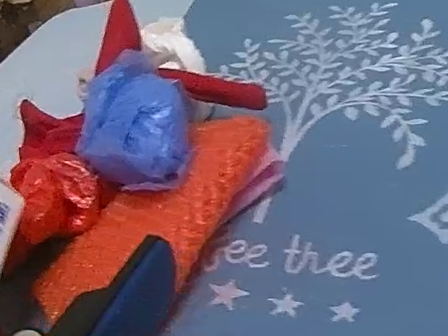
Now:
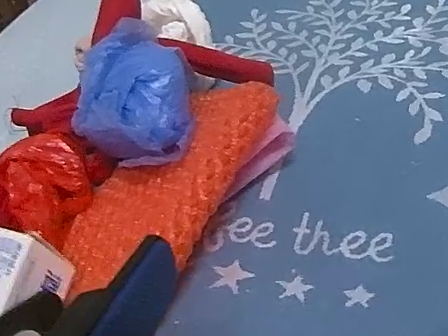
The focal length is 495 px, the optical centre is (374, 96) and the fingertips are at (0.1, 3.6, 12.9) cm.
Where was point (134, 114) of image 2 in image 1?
[136, 143]
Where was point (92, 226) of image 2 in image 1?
[95, 247]
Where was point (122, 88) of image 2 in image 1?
[125, 118]
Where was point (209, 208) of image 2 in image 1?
[206, 232]
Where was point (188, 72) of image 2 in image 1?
[187, 102]
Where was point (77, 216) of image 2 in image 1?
[81, 235]
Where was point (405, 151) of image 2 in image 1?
[389, 175]
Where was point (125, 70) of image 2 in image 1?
[128, 102]
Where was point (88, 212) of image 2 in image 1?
[92, 232]
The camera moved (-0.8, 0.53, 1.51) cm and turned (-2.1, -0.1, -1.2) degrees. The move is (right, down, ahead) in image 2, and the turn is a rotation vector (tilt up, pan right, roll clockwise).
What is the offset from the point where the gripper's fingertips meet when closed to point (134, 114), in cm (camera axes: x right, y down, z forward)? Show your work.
In image 1: (136, 143)
Lens distortion: too large to triangulate
Estimated depth ≈ 20.8 cm
Right of the camera ≈ -11.0 cm
Down from the camera ≈ 0.8 cm
Offset = (right, down, depth) - fingertips = (-11.0, 0.8, 20.8) - (0.1, 3.6, 12.9) = (-11.1, -2.8, 7.9) cm
Between the fingers? no
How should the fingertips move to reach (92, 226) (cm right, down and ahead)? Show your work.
In image 1: (95, 247)
Lens distortion: too large to triangulate
Estimated depth ≈ 19.8 cm
Right of the camera ≈ -13.2 cm
Down from the camera ≈ 6.1 cm
Offset = (right, down, depth) - fingertips = (-13.2, 6.1, 19.8) - (0.1, 3.6, 12.9) = (-13.3, 2.5, 6.9) cm
Between the fingers? no
